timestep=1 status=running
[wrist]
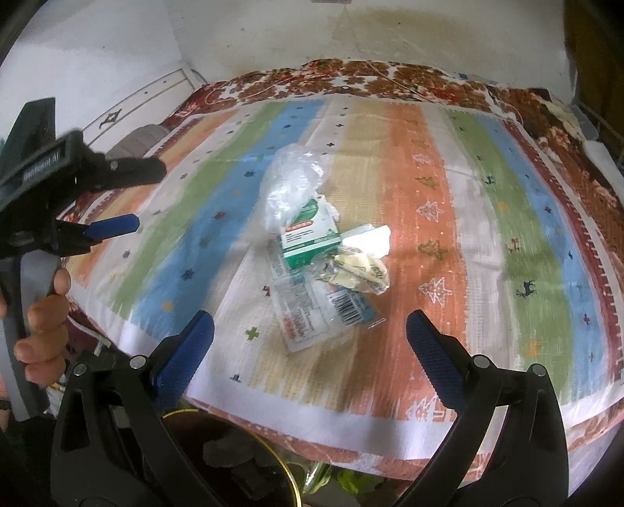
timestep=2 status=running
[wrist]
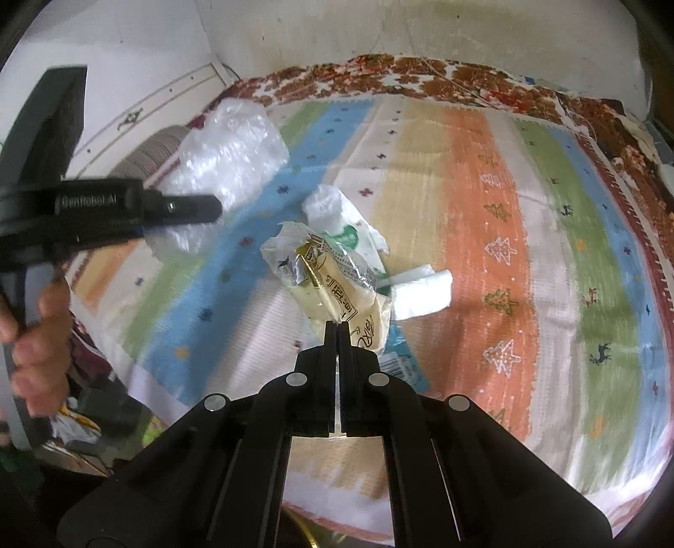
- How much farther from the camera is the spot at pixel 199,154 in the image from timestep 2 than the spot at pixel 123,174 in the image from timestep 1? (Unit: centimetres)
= 3.2
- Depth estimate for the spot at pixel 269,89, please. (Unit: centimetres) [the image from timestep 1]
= 86.9
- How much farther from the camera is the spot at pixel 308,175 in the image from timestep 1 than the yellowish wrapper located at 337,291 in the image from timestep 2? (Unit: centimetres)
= 15.3
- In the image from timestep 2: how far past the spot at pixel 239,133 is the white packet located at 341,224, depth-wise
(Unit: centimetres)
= 17.0
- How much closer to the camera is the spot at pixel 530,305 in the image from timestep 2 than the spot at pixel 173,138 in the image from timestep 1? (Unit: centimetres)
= 54.0
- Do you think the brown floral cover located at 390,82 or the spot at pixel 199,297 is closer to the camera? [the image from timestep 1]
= spot at pixel 199,297
